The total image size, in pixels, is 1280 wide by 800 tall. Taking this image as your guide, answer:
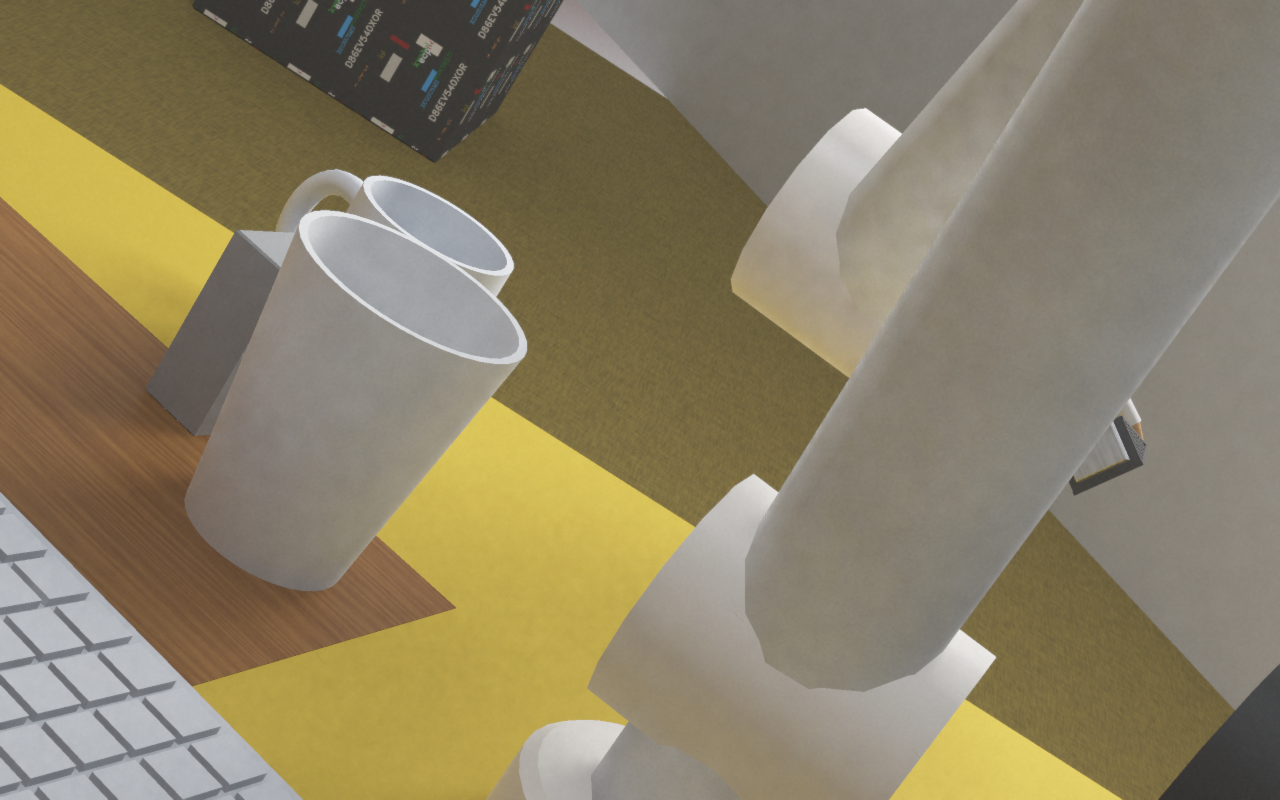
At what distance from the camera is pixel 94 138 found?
292.0 cm

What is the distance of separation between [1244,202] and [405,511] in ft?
1.326

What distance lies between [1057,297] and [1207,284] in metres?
0.037

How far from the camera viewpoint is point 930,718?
1.934 ft

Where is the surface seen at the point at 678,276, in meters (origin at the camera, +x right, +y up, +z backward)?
(0.069, 0.220, -3.919)

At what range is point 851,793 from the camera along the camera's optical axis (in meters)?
0.588

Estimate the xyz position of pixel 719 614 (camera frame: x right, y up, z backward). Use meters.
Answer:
(0.022, -0.058, -0.598)

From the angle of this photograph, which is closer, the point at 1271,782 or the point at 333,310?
the point at 1271,782

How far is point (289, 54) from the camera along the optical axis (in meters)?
3.651

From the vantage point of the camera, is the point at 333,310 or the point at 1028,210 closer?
the point at 1028,210

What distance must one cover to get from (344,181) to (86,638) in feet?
1.002

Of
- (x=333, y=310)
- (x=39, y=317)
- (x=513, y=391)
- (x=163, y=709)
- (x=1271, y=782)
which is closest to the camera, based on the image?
(x=1271, y=782)

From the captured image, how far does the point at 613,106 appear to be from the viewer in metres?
4.755

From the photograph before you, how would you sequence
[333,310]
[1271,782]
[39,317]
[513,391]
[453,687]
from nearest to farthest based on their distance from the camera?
[1271,782]
[333,310]
[453,687]
[39,317]
[513,391]

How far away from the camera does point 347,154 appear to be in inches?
136.14

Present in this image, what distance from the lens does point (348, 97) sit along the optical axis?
365.9cm

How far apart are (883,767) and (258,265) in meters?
0.295

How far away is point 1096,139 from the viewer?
1.593 ft

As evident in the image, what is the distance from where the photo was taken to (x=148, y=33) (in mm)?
3415

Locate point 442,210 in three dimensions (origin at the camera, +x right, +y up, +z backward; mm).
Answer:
(-78, 75, -868)

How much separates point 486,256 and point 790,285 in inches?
6.29

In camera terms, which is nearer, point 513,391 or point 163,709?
point 163,709

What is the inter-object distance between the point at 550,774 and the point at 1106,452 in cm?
36.5
